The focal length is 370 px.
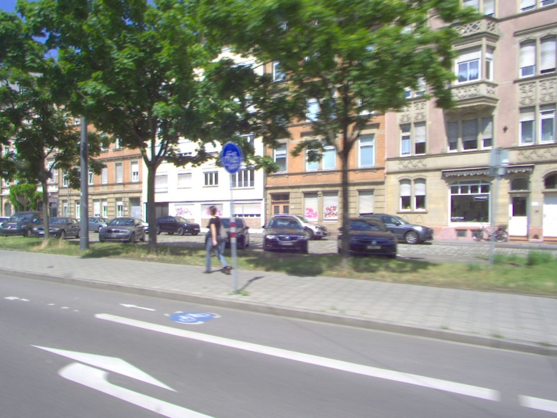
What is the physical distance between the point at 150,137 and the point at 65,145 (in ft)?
20.5

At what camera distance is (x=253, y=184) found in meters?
35.3

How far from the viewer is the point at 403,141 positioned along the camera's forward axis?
25619 mm

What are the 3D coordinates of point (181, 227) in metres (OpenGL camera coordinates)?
(-7.68, -1.37, -29.02)

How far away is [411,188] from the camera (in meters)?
25.2

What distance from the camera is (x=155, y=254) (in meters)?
12.6

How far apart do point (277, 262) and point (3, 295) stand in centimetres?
675

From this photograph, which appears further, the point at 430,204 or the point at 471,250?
the point at 430,204

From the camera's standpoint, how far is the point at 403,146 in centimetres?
2564

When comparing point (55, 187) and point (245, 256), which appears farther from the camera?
point (55, 187)

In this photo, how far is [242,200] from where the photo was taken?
3124 centimetres

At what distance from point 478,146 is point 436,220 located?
4.91m

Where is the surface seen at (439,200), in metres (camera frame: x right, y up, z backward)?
(9.98, 0.52, -24.10)

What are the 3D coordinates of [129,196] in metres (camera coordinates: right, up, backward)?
(-15.22, 1.22, -37.42)

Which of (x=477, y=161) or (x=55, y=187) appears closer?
(x=477, y=161)

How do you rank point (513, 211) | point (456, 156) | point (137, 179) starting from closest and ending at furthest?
1. point (456, 156)
2. point (513, 211)
3. point (137, 179)

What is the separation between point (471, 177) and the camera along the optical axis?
23.2 m

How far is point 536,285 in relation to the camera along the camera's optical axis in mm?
7998

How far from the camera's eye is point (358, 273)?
9299 mm

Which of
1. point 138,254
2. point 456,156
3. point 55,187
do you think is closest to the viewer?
point 138,254

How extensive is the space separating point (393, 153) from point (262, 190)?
10.2m

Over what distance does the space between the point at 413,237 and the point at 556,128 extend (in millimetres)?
9381

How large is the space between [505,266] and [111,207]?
36935 mm
